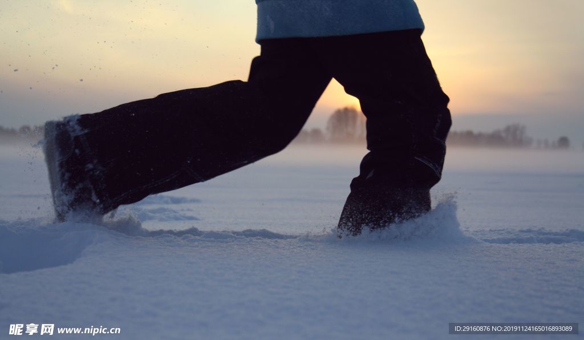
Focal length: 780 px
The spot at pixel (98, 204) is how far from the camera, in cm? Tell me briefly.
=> Seen from the camera, the spot at pixel (98, 204) lies at a depth of 229.1cm.
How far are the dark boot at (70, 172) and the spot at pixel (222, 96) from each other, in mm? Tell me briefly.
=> The dark boot at (70, 172) and the spot at pixel (222, 96) are 502mm apart.
